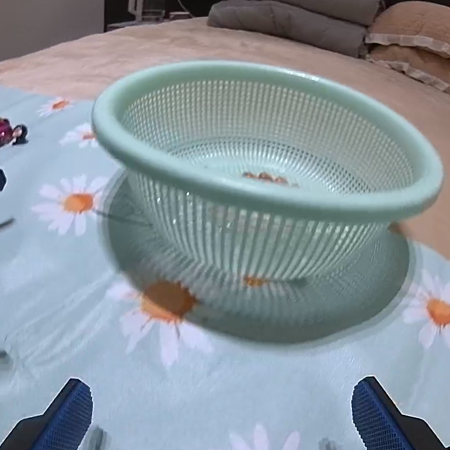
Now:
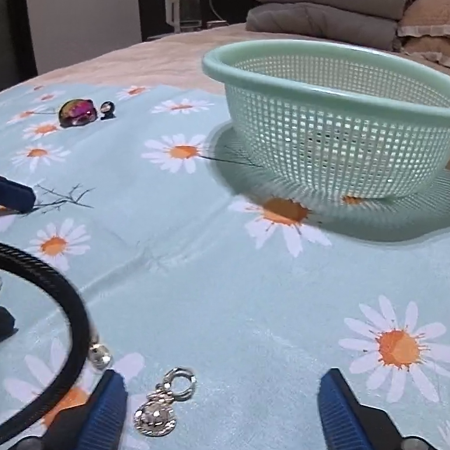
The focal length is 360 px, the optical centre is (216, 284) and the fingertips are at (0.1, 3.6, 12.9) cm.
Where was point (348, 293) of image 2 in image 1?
[220, 418]
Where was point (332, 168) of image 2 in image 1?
[235, 246]
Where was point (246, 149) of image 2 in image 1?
[143, 206]
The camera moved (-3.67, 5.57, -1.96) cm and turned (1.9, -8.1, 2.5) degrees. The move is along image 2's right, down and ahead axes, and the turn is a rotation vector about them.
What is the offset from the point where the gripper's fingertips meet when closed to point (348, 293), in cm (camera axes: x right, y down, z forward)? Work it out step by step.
In image 1: (220, 418)
Lens distortion: small
With the camera's turn undone = (220, 418) rotated by (-1.9, 8.1, -2.5) degrees = (278, 432)
Disparity in y = 432 - 293 = 139 px
Pixels from centre = 432 - 284 = 148 px
Depth = (focal length × move down - pixels from centre × move ahead) / disparity = (360 × 5.57 - 148 × (-1.96)) / 139 = (2005.2 - (-290.08)) / 139 = 2295.28 / 139 = 16.5 cm
Right of the camera ≈ 6.3 cm
Down from the camera ≈ 0.4 cm
Offset = (right, down, depth) - fingertips = (6.3, 0.4, 16.5) - (0.1, 3.6, 12.9) = (6.2, -3.2, 3.6) cm
Is that point where the fingertips would close? no
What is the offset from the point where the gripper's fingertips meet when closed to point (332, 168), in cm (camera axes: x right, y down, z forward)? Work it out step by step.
In image 1: (235, 246)
Lens distortion: too large to triangulate
Estimated depth ≈ 19.0 cm
Right of the camera ≈ 6.6 cm
Down from the camera ≈ -6.6 cm
Offset = (right, down, depth) - fingertips = (6.6, -6.6, 19.0) - (0.1, 3.6, 12.9) = (6.5, -10.2, 6.1) cm
Is that point where the fingertips would close? no
